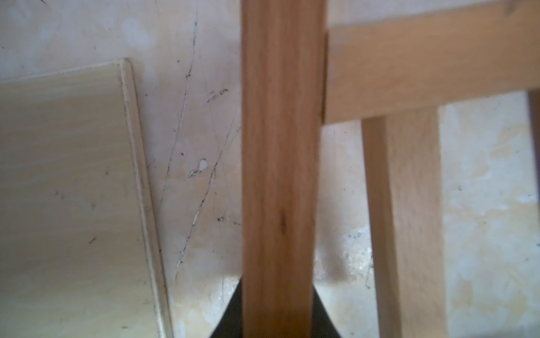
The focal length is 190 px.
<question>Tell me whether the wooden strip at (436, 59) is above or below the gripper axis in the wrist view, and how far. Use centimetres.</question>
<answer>8.9 cm up</answer>
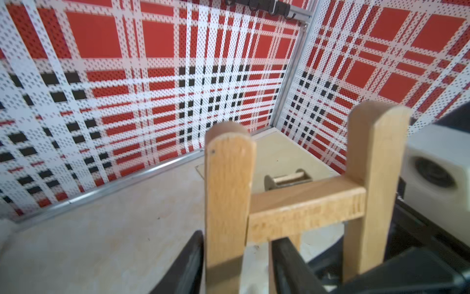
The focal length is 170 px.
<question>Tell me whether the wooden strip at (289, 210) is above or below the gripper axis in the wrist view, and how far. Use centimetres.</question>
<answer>3.2 cm up</answer>
